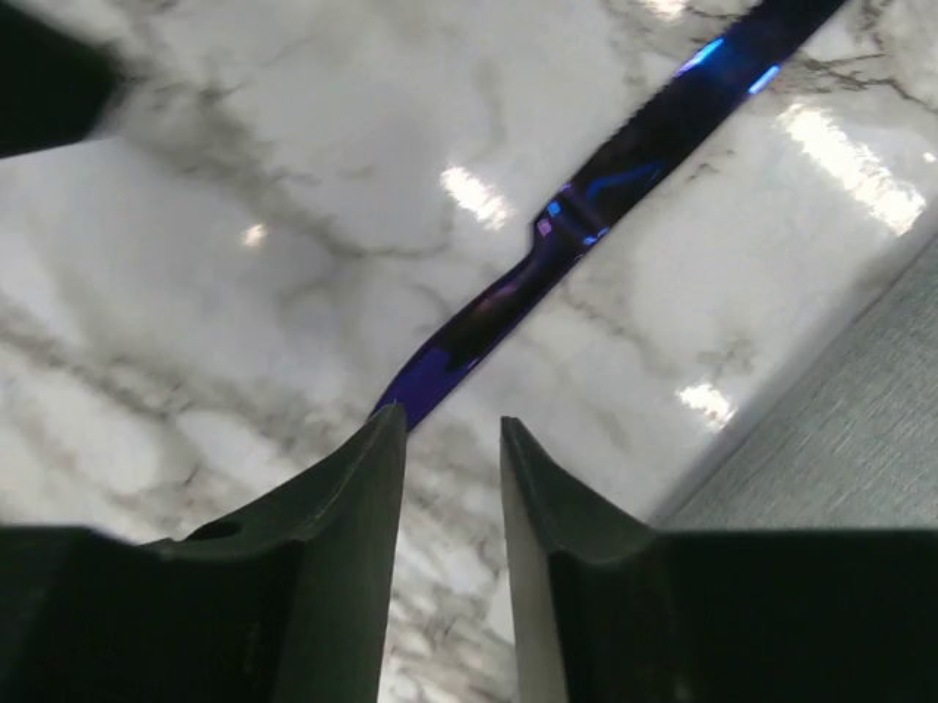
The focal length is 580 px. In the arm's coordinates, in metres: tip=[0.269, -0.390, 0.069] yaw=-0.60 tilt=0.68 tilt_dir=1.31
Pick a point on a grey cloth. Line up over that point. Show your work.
Grey cloth: at (844, 453)
Spot straight below the gripper: (490, 382)
Error right in the image: about 0.102 m
Error up in the image: about -0.008 m
Image right, in the arm's axes = (cos(yaw), sin(yaw)) = (cos(-0.60), sin(-0.60)) = (0.825, -0.565)
Image up, in the arm's axes = (-sin(yaw), cos(yaw)) = (0.565, 0.825)
Move = error right * image right + error up * image up = 0.102 * (0.825, -0.565) + (-0.008) * (0.565, 0.825) = (0.080, -0.064) m
Target = tip + move = (0.269, -0.390) + (0.080, -0.064) = (0.349, -0.454) m
Length of the move = sqrt(0.080^2 + (-0.064)^2) = 0.102 m
Lined up to begin with (within 0.02 m)? 0.102 >= 0.02, so no
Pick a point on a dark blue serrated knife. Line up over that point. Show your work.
Dark blue serrated knife: at (737, 65)
Spot straight below the gripper: (490, 382)
Error right in the image: about 0.068 m
Error up in the image: about 0.095 m
Image right, in the arm's axes = (cos(yaw), sin(yaw)) = (cos(-0.60), sin(-0.60)) = (0.825, -0.565)
Image up, in the arm's axes = (-sin(yaw), cos(yaw)) = (0.565, 0.825)
Move = error right * image right + error up * image up = 0.068 * (0.825, -0.565) + 0.095 * (0.565, 0.825) = (0.110, 0.040) m
Target = tip + move = (0.269, -0.390) + (0.110, 0.040) = (0.379, -0.350) m
Length of the move = sqrt(0.110^2 + 0.040^2) = 0.117 m
Lined up to begin with (within 0.02 m)? 0.117 >= 0.02, so no
